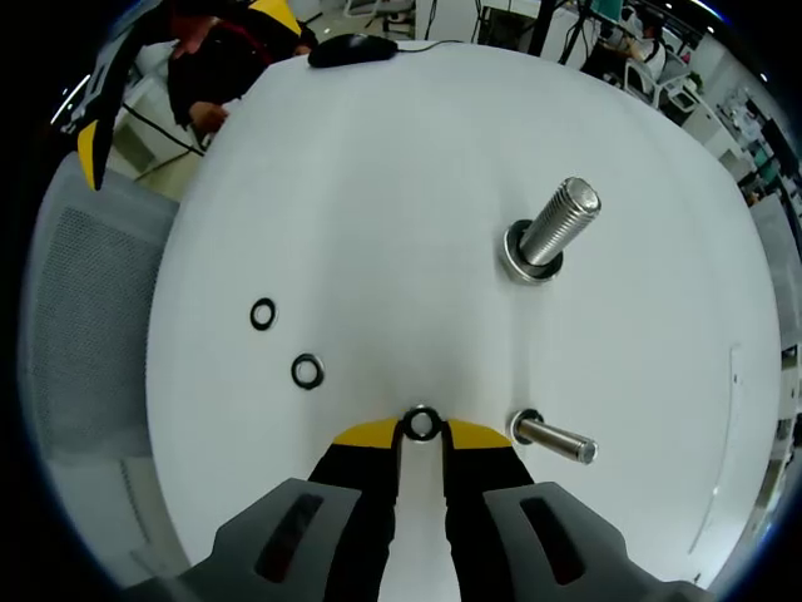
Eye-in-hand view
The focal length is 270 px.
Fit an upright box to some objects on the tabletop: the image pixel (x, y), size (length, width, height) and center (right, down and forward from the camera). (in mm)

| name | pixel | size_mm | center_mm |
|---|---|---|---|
| silver metal bolt | [531, 250] | [32, 28, 66] | [63, -28, 107] |

